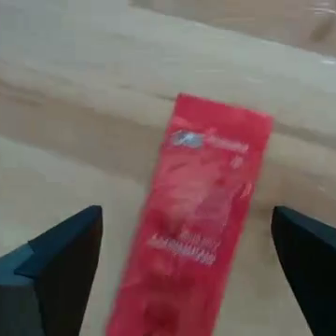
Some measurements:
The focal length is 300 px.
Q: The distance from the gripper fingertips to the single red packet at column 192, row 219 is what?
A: The fingertips are 33mm from the single red packet at column 192, row 219.
